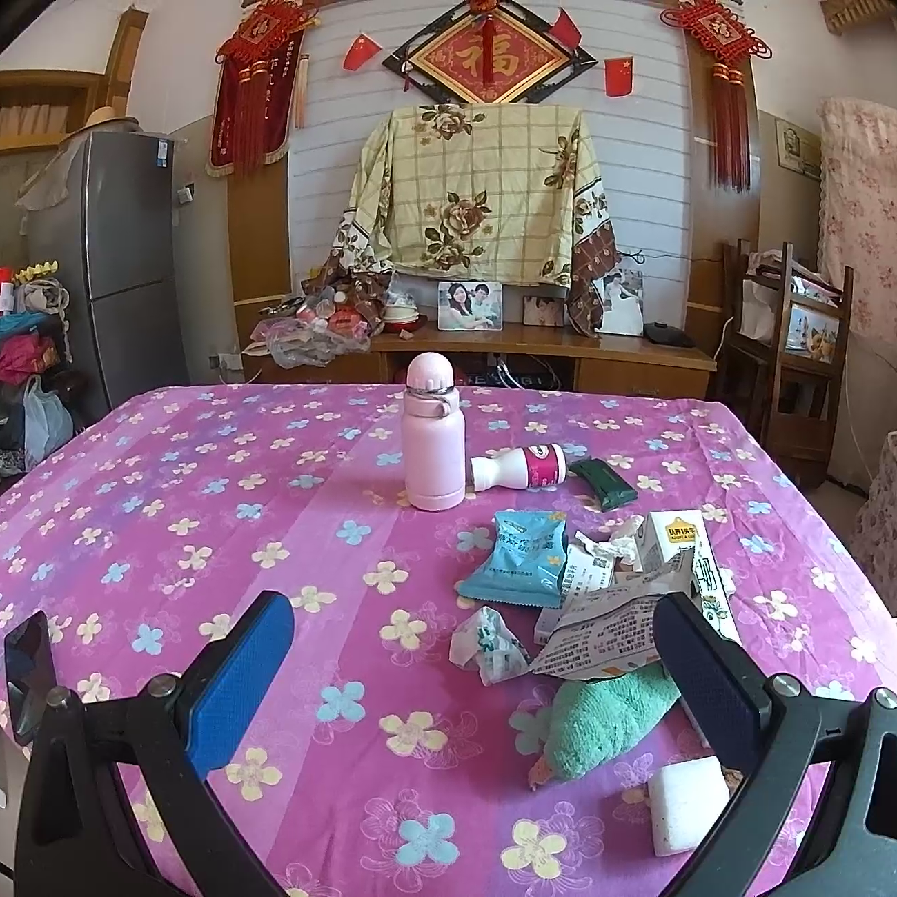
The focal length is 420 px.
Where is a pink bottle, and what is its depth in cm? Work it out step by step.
Location: (430, 412)
Edge pixels: (432, 352), (434, 510)
Apparent size = √((434 − 432)² + (510 − 352)²) = 158 px
Physical size ≈ 17.0 cm
Depth = focal length × physical size / apparent size = 420 × 17.0 / 158 = 45.2 cm
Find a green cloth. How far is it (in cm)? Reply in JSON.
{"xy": [599, 720], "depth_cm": 20.2}
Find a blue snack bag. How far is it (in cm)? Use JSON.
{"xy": [523, 571], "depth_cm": 33.6}
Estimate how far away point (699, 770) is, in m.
0.177
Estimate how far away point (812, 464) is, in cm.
125.0
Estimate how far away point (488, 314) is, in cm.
157.9
